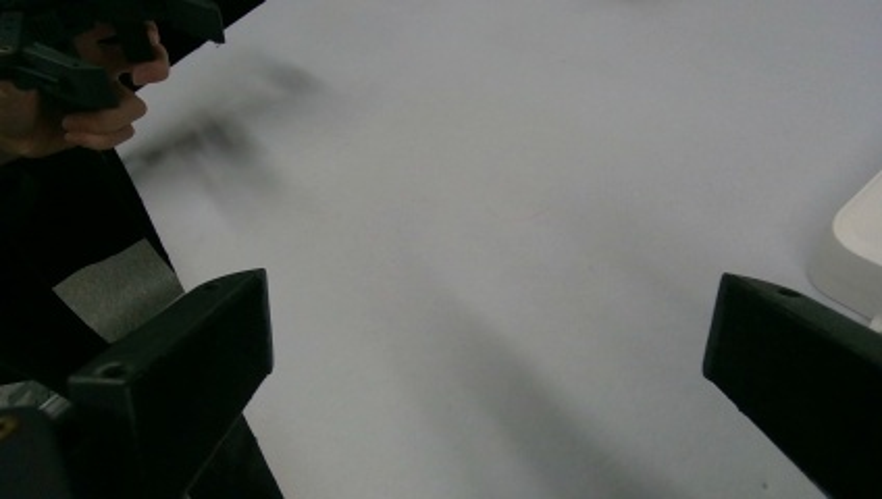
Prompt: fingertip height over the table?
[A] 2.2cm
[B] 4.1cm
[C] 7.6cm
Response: [C] 7.6cm

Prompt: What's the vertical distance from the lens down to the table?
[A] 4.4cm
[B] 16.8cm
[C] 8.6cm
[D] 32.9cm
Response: [B] 16.8cm

